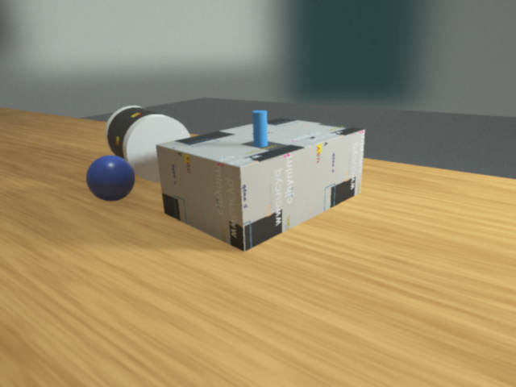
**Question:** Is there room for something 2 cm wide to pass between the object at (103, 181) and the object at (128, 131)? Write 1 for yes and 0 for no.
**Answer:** 0

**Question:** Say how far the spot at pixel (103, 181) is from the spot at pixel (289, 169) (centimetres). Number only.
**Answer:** 17

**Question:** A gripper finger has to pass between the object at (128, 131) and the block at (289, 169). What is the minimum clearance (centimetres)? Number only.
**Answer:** 7

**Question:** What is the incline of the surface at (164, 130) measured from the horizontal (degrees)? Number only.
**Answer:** 90

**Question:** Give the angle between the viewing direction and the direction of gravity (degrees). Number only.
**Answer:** 69

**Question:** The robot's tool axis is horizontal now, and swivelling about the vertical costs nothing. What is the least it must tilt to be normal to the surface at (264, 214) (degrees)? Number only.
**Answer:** 0

